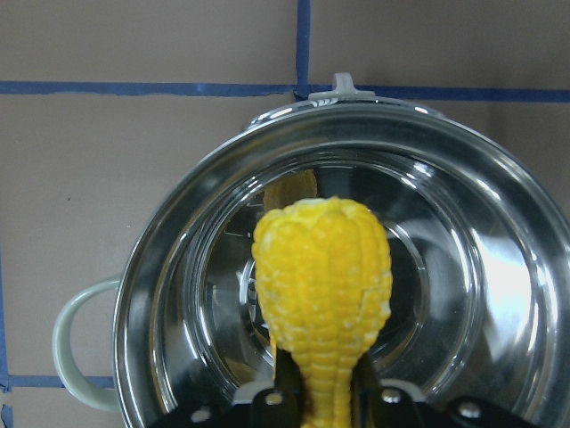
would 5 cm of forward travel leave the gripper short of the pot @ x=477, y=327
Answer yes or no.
Yes.
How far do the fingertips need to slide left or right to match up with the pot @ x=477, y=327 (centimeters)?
10.3 cm right.
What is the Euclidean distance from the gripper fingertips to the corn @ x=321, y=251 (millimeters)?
47 mm.
